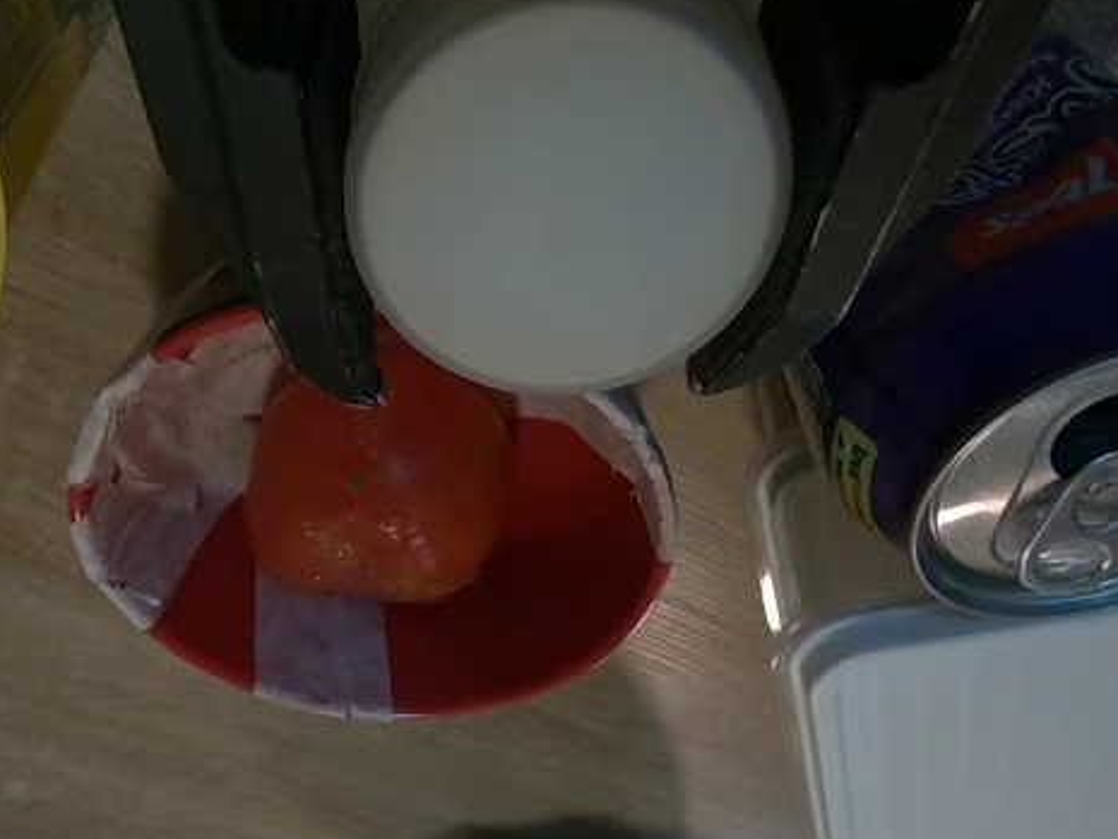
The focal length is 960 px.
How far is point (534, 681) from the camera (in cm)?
23.4
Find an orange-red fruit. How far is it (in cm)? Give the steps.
Pixel: (385, 486)
Endpoints: (252, 448), (512, 481)
Apparent size = √((512 − 252)² + (481 − 448)²) = 262 px
True size ≈ 6.5 cm
Depth = focal length × true size ÷ apparent size = 960 × 6.5 ÷ 262 = 23.8 cm
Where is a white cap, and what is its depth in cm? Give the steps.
Pixel: (568, 174)
Endpoints: (347, 150), (789, 150)
Apparent size = 789 − 347 = 442 px
True size ≈ 3.3 cm
Depth = focal length × true size ÷ apparent size = 960 × 3.3 ÷ 442 = 7.2 cm
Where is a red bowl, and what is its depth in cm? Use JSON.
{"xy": [385, 614], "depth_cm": 26.1}
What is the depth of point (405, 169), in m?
0.071
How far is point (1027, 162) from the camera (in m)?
0.142
